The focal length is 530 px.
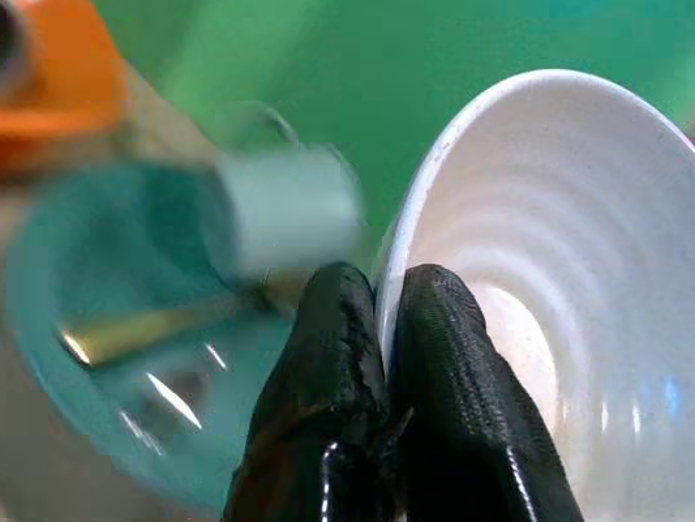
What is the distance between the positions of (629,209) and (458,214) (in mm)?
56

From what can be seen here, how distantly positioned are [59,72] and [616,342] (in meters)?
0.309

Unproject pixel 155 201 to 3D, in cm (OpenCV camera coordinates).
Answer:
(-11.0, -3.4, 30.0)

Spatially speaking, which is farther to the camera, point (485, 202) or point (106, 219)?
point (106, 219)

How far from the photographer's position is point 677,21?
0.983ft

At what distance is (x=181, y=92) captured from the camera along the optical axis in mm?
424

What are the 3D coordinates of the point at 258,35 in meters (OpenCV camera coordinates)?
(-0.067, -0.169, 0.389)

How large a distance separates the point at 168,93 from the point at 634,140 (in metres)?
0.379

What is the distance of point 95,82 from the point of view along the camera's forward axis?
29.6 centimetres

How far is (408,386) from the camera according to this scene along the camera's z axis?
7.0 centimetres

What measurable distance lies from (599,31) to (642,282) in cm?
21.6

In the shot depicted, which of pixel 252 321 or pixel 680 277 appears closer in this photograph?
pixel 680 277

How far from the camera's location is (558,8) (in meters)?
0.319

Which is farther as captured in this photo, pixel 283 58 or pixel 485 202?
pixel 283 58

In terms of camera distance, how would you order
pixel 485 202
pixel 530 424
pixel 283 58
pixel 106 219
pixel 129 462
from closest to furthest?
pixel 530 424
pixel 485 202
pixel 129 462
pixel 106 219
pixel 283 58

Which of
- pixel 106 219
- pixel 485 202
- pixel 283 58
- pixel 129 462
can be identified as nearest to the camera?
pixel 485 202

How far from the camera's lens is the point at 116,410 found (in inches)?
7.87

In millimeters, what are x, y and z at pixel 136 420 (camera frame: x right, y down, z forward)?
(-82, 62, 206)

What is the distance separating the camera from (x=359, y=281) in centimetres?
8.5

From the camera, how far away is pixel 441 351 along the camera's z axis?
0.225ft

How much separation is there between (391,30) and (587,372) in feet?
0.899

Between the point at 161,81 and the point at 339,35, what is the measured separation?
0.160 meters

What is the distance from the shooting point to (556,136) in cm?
14.1
